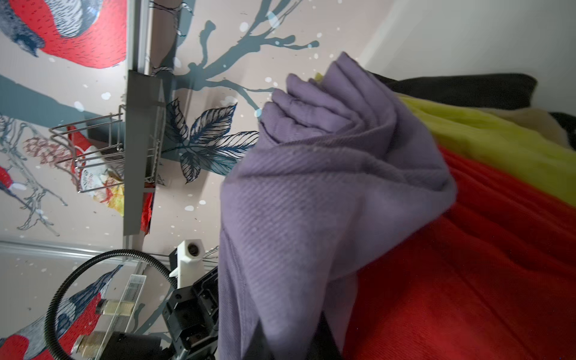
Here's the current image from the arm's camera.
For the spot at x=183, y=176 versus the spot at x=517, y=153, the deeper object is the spot at x=183, y=176.
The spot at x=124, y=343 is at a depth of 244 millimetres.
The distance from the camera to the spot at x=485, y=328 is 91 millimetres.
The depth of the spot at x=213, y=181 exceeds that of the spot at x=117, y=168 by 207 millimetres.
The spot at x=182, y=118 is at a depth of 553 millimetres.
